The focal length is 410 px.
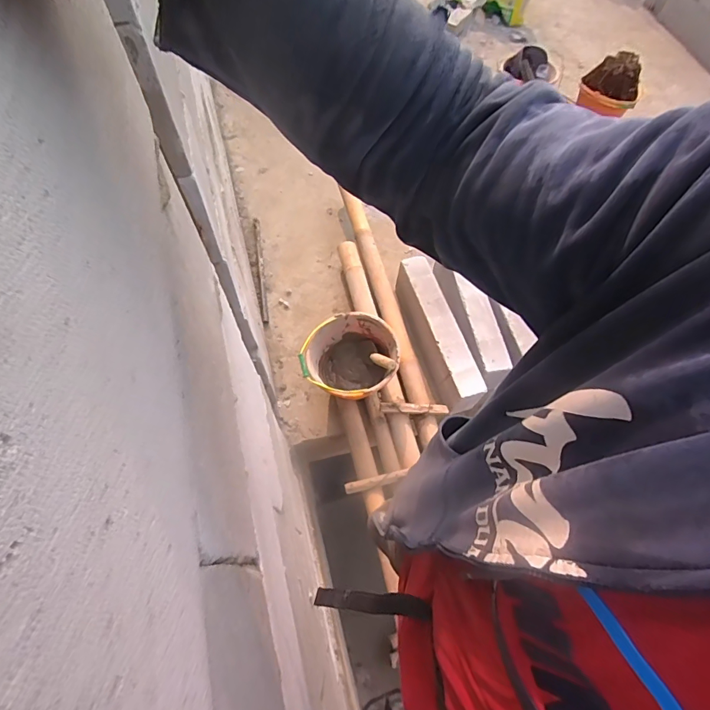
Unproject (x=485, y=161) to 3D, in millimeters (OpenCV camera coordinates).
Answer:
(85, -126, 270)

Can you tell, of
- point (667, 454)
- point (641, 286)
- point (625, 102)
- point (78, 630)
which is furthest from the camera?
point (625, 102)

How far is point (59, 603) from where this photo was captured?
104 millimetres

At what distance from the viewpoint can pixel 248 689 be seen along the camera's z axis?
25.8 centimetres

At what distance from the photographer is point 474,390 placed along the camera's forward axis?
1.406 m

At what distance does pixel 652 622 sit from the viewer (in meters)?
0.191

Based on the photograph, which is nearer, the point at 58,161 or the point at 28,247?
the point at 28,247

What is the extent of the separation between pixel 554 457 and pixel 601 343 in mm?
85

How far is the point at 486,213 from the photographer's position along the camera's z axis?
0.276m

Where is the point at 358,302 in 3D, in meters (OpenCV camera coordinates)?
(0.016, -0.222, 1.742)

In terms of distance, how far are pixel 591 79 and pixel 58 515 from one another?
266.3 cm

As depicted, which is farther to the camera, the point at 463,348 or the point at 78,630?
the point at 463,348

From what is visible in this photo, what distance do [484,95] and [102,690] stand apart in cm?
34.6

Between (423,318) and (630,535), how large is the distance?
1384 mm

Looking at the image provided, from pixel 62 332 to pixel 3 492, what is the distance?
0.058m

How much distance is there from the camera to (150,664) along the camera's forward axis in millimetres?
141

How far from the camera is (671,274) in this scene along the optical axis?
7.90 inches

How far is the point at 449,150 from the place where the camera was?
0.278m

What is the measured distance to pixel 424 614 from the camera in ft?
1.461

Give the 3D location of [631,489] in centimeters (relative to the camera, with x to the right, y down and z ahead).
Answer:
(13.5, 6.6, 20.2)

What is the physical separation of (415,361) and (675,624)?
1374 millimetres

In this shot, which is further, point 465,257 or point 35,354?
point 465,257

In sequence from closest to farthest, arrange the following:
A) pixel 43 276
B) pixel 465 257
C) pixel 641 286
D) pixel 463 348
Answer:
pixel 43 276 < pixel 641 286 < pixel 465 257 < pixel 463 348
